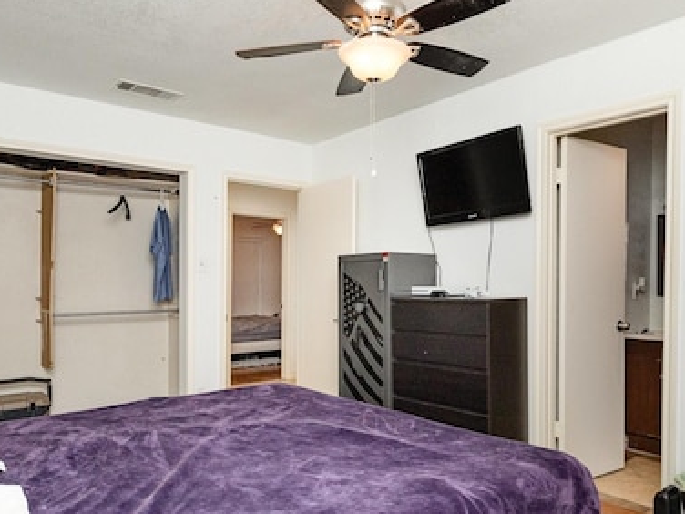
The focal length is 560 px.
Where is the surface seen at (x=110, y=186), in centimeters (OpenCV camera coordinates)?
(-209, -62, 505)

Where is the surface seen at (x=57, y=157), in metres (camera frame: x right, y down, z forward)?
(-2.06, -0.71, 4.05)

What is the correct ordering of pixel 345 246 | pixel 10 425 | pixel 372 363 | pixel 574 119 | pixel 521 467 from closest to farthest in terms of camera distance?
pixel 521 467
pixel 10 425
pixel 574 119
pixel 372 363
pixel 345 246

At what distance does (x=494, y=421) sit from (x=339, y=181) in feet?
8.34

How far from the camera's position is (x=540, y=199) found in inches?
137

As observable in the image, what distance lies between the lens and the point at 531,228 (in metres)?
3.54

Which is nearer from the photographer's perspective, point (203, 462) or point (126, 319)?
point (203, 462)

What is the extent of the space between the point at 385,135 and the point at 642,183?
2.08m

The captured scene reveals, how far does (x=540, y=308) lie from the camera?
11.2ft

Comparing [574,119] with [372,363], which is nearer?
[574,119]

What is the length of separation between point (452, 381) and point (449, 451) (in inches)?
56.5

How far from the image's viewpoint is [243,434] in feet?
7.21

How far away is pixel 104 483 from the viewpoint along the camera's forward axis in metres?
1.66

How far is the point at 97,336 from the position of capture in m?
4.92

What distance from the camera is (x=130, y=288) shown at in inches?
201

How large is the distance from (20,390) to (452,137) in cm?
393

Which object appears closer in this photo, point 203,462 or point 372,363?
point 203,462

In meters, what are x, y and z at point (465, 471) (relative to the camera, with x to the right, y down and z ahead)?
(0.39, 0.69, 1.74)

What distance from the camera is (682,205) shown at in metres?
2.85

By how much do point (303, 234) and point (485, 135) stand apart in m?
2.18

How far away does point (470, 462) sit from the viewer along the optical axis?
1.84 metres

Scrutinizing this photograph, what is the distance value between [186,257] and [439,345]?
2.24 meters

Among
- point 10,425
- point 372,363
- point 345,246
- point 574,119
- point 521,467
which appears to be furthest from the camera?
point 345,246
